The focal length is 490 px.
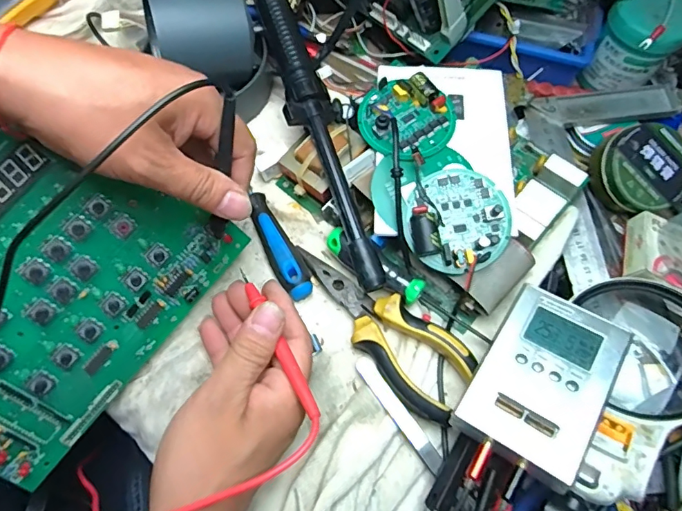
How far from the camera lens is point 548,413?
0.281 meters

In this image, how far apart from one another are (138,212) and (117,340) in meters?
0.088

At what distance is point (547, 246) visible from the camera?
358 mm

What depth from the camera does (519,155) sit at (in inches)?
15.30

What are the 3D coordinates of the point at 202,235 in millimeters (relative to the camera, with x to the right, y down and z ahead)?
(-98, -14, 338)

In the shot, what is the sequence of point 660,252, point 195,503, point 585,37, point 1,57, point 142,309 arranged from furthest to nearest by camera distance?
point 585,37 > point 660,252 > point 142,309 > point 195,503 > point 1,57

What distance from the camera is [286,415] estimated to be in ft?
0.879

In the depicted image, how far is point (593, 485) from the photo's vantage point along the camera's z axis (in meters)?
0.285

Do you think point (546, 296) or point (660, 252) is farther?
point (660, 252)

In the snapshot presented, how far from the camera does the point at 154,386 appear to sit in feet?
1.105

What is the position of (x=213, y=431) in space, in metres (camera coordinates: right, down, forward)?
(-0.066, 0.091, 0.253)

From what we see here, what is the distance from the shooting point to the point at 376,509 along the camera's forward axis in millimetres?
307

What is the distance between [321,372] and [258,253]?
0.105 meters

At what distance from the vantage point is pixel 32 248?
0.961 feet

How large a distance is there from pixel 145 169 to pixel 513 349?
236 mm

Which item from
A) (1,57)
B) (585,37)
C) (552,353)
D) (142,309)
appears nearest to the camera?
(1,57)

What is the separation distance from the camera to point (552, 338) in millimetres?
307

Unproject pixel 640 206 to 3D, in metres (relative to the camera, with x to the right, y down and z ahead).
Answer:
(0.226, -0.038, 0.375)

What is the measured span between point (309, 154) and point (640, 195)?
251mm

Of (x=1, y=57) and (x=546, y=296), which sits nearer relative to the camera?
(x=1, y=57)

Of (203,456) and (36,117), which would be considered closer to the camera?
(36,117)

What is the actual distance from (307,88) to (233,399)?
22.4 cm

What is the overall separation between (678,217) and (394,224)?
0.690ft
